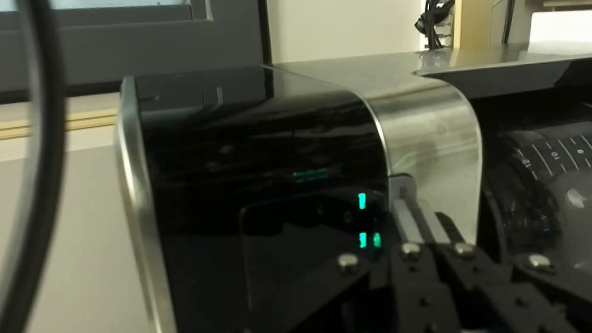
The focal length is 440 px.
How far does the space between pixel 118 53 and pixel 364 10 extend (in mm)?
316

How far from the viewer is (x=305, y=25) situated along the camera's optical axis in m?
0.58

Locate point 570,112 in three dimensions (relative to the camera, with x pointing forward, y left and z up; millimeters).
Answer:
(247, -160, 32)

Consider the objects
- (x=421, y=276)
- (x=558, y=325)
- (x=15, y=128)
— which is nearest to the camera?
(x=558, y=325)

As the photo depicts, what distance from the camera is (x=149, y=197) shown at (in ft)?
0.47

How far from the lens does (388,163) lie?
0.16 metres

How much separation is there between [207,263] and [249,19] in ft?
1.43

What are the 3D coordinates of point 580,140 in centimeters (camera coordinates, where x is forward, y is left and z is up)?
(23.5, -15.8, 1.5)

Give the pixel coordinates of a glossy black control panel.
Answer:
(263, 164)

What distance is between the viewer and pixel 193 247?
0.15m

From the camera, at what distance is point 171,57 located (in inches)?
20.22

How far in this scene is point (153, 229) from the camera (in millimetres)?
146

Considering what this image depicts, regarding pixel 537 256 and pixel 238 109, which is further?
pixel 238 109

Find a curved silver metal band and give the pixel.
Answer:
(434,128)

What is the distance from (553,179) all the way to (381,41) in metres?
0.43

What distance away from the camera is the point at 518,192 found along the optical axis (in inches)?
8.82

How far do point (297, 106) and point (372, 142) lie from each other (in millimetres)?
30

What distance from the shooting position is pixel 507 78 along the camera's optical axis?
21.8cm
